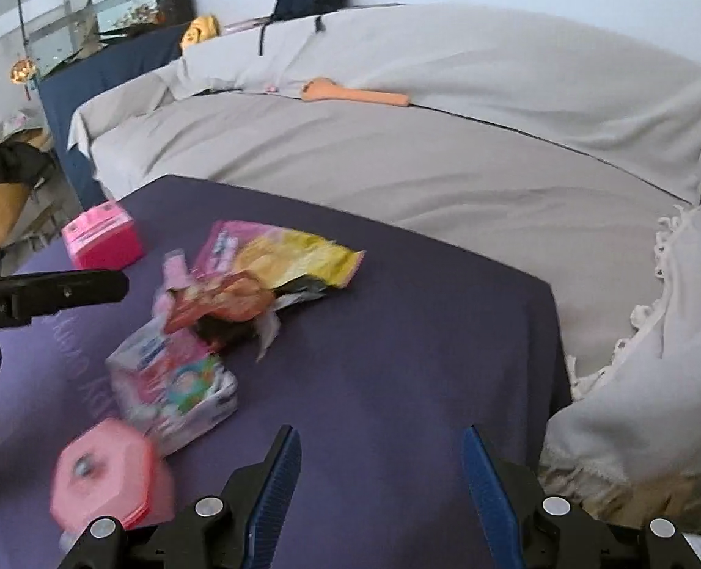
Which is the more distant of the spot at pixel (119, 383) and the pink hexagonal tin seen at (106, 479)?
the spot at pixel (119, 383)
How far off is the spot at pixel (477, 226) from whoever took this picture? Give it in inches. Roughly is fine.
16 inches
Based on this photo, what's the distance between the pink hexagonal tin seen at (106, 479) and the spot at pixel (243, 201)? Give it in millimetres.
354 millimetres
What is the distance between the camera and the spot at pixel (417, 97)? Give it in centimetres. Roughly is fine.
86 centimetres
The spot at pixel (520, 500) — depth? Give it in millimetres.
69 millimetres
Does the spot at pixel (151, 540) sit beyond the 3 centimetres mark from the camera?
yes
